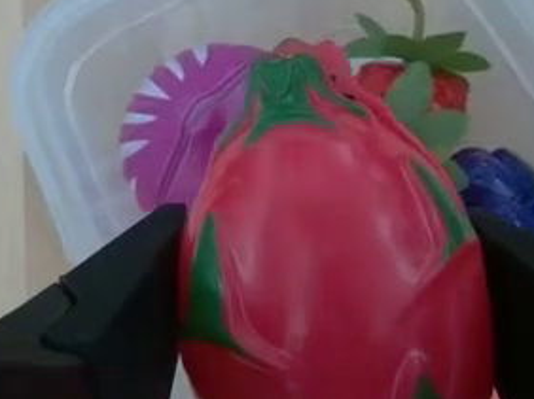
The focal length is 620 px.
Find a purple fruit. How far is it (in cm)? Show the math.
Position in the image: (188, 101)
Endpoints: (136, 196), (220, 44)
Apparent size = √((220 - 136)² + (196 - 44)²) = 174 px
True size ≈ 4.4 cm
Depth = focal length · true size / apparent size = 620 · 4.4 / 174 = 15.7 cm
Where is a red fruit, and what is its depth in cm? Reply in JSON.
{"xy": [336, 299], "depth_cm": 7.5}
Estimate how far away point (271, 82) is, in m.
0.09
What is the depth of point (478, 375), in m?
0.08
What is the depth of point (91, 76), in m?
0.17
